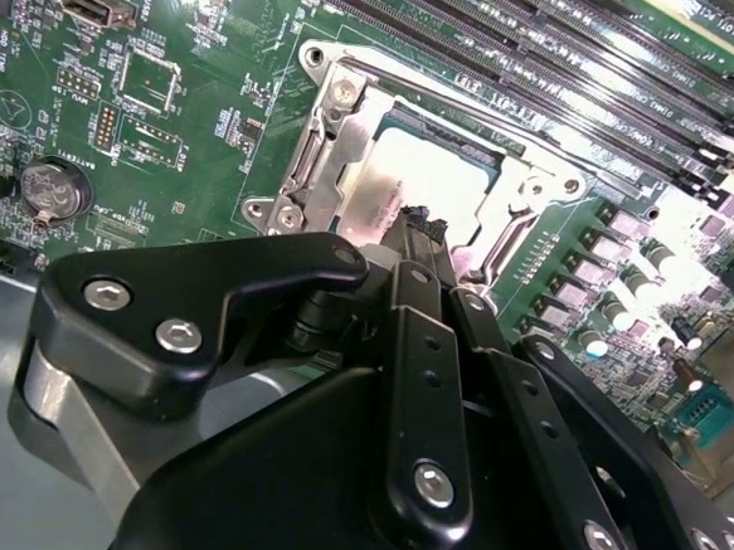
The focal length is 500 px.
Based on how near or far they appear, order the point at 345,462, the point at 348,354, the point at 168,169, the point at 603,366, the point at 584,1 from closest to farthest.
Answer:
the point at 345,462, the point at 348,354, the point at 584,1, the point at 168,169, the point at 603,366

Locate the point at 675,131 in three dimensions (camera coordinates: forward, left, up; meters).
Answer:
(0.154, -0.097, 0.045)

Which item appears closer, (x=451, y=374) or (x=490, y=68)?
(x=451, y=374)

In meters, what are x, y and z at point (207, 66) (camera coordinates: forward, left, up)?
(0.155, 0.050, 0.065)

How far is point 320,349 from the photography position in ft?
0.376

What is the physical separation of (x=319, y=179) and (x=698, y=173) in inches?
4.83

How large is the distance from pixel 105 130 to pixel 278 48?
6.6 cm

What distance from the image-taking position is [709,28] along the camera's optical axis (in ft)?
0.464

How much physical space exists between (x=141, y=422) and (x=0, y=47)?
0.150 metres

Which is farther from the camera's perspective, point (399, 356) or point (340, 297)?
point (340, 297)

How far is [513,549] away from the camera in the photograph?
0.069 metres

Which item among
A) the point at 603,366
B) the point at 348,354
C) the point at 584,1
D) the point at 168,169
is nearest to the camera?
the point at 348,354

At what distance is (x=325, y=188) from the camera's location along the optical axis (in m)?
0.165

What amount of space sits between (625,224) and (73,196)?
189 mm

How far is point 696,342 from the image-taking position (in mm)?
182

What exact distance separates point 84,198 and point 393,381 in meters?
0.146

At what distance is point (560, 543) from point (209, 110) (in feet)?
0.499

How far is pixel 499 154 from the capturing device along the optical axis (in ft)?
0.519

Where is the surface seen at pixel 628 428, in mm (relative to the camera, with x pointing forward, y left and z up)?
(102, -55, -32)

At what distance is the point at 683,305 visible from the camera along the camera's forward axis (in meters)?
0.188

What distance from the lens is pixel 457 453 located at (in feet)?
0.232

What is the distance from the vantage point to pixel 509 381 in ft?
0.306

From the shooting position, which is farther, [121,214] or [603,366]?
[603,366]
